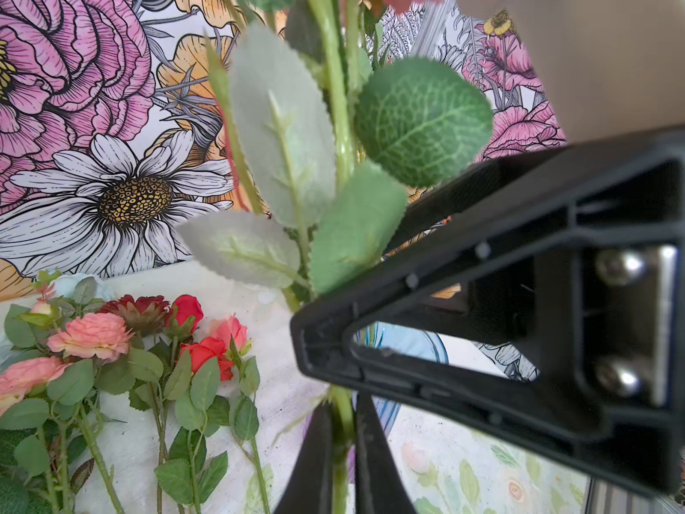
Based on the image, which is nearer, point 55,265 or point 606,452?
point 606,452

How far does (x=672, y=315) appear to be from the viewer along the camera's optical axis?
0.182 ft

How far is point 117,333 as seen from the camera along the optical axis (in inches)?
13.94

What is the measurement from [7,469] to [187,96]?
1.459 feet

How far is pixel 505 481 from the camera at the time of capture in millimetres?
447

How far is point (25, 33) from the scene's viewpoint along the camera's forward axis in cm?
30.2

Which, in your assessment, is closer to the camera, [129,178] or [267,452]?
[267,452]

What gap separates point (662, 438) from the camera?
0.062m

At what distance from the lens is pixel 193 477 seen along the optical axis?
33.2 cm

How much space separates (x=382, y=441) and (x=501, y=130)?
67.0 centimetres

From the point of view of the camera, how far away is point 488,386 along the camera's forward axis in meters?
0.077

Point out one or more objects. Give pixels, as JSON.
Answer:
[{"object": "leaves", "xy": [283, 134]}]

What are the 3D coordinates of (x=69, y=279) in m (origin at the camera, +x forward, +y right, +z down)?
(0.405, -0.376, 0.029)

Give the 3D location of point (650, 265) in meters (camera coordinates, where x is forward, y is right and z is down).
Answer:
(0.056, 0.061, 0.002)

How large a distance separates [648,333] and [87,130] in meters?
0.541

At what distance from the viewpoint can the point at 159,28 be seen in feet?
1.201

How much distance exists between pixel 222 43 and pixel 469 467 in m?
0.701

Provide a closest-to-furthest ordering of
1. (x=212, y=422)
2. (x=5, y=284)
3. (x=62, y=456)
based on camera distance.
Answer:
1. (x=62, y=456)
2. (x=212, y=422)
3. (x=5, y=284)
